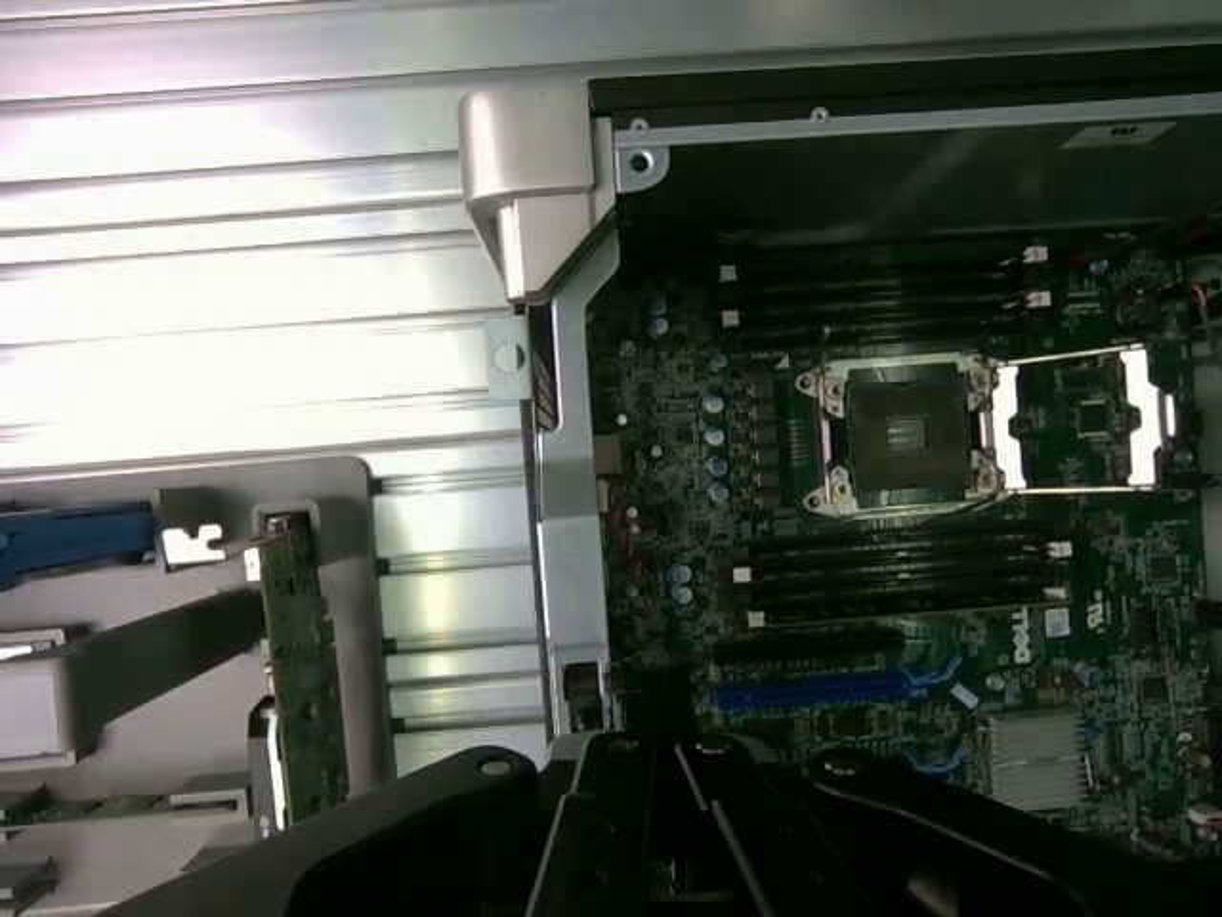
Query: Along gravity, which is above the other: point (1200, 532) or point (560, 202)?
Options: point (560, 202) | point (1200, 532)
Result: point (560, 202)
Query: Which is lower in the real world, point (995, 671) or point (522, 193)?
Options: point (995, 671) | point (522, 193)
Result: point (995, 671)
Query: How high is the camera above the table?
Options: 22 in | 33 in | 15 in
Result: 15 in
